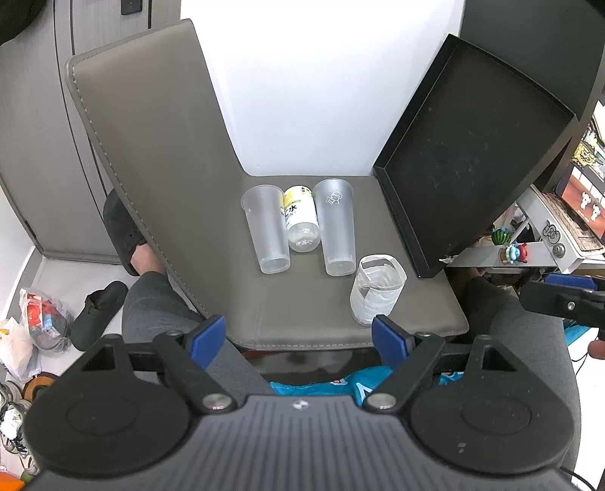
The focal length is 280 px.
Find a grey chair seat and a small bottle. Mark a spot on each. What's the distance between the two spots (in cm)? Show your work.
Grey chair seat: at (302, 309), depth ≈ 45.0 cm
Small bottle: at (301, 217), depth ≈ 51.1 cm
Difference across the image ≈ 15.6 cm
Depth difference = 51.1 − 45.0 = 6.1 cm
Straight-line distance = √(difference across the image² + depth difference²) = √(15.6² + 6.1²) = 16.8 cm
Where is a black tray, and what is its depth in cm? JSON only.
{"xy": [472, 159], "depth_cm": 42.3}
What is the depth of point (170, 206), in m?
0.271
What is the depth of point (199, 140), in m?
0.382
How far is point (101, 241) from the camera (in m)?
0.858
